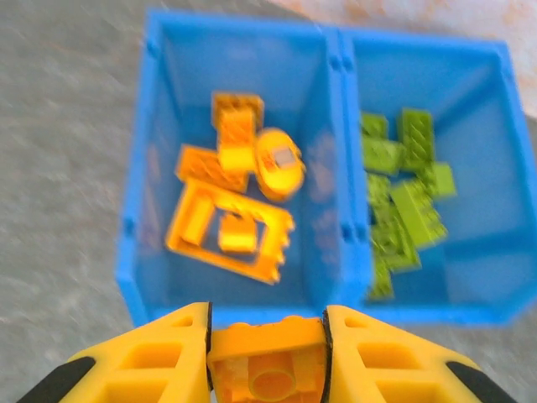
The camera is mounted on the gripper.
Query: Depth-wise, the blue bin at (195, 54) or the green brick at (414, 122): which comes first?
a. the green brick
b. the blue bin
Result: b
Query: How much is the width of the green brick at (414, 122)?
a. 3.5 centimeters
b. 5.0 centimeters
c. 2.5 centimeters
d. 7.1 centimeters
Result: a
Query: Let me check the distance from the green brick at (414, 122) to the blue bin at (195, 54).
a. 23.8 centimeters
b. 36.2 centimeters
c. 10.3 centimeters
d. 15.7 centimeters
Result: a
